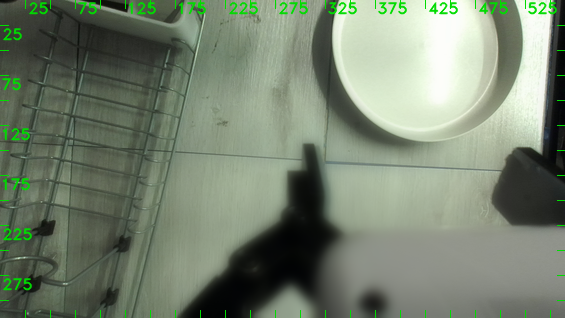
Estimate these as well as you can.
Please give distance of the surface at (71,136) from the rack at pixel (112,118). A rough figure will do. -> 0.05 meters.
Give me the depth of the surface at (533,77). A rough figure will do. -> 0.44 meters.
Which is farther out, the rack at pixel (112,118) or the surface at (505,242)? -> The rack at pixel (112,118).
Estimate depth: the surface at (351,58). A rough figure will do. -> 0.41 meters.
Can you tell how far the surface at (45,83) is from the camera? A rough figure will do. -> 0.38 meters.
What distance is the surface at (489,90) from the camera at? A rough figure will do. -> 0.43 meters.
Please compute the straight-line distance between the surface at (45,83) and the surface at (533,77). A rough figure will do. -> 0.63 meters.
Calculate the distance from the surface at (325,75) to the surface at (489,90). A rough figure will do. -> 0.22 meters.
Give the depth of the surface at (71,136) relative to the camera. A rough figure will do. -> 0.38 meters.
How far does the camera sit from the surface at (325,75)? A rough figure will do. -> 0.41 meters.
